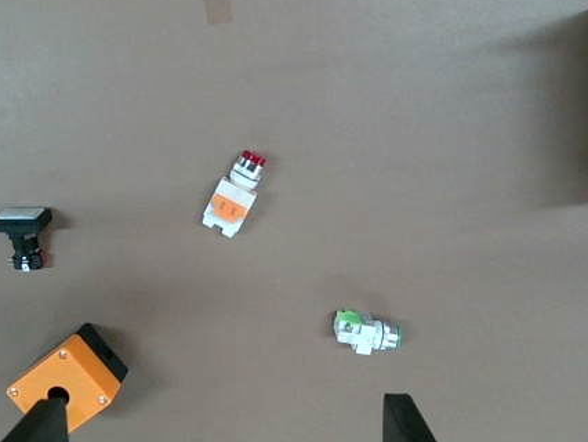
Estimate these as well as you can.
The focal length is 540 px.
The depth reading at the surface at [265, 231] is 539 millimeters.
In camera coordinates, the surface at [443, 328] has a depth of 567 millimeters.
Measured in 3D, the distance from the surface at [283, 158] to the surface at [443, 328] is 243 millimeters.
